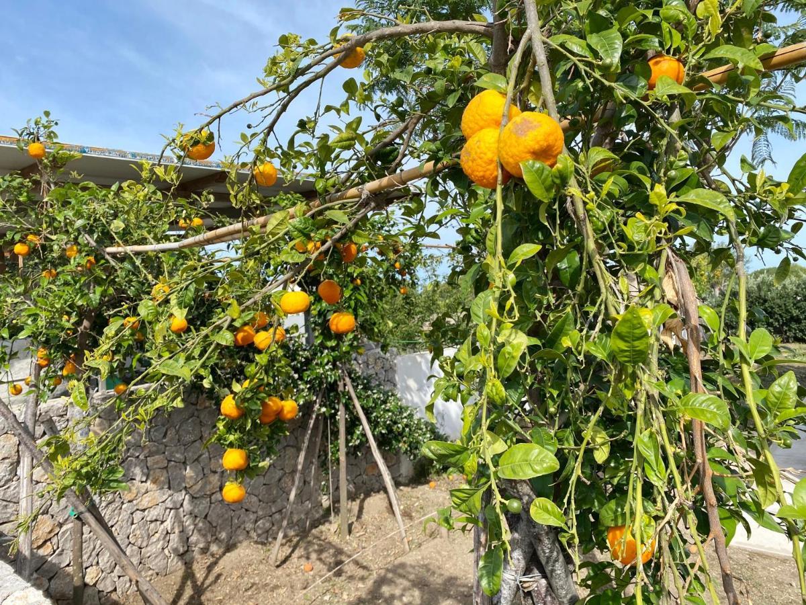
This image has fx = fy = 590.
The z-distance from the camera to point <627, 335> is sixty-two centimetres.
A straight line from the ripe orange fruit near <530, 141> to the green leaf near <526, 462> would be forty centimetres long.
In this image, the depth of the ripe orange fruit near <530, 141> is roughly seventy-five centimetres.
